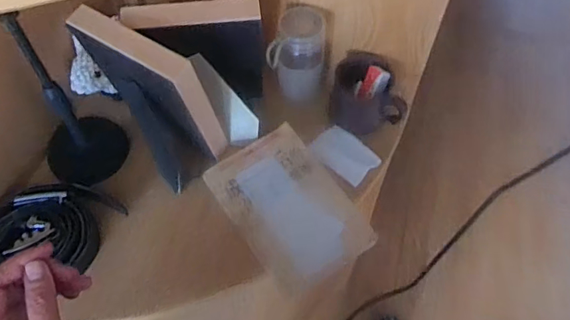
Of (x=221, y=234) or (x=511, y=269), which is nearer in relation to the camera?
(x=221, y=234)

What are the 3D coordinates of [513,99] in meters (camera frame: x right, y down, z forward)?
(1.053, -0.277, 2.218)

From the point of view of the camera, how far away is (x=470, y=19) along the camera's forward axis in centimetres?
225.2

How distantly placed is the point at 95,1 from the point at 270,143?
13.85 inches

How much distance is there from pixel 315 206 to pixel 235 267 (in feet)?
0.434

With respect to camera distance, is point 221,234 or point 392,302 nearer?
point 221,234

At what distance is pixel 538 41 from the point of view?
222.3cm

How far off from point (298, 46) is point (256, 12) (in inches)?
3.50

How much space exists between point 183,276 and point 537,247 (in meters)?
1.521

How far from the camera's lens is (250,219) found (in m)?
0.636

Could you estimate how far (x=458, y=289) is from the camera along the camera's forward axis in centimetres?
168.1

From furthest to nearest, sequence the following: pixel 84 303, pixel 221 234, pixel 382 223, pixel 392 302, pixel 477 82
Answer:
pixel 477 82, pixel 382 223, pixel 392 302, pixel 221 234, pixel 84 303

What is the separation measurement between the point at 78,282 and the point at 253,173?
304 millimetres

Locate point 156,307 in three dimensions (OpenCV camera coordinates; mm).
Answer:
(-157, 181, 588)

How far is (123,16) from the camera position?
56.0 cm

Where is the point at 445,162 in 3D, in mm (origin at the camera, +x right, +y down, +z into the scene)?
(780, 11, 2342)

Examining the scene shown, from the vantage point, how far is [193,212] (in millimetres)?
661

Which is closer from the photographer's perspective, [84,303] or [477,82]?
[84,303]

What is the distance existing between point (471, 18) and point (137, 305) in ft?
6.960

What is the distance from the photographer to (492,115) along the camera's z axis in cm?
229.0

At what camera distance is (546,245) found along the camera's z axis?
5.645 ft

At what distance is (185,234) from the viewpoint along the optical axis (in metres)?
0.648

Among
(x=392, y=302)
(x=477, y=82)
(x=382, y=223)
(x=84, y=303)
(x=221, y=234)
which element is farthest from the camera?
(x=477, y=82)
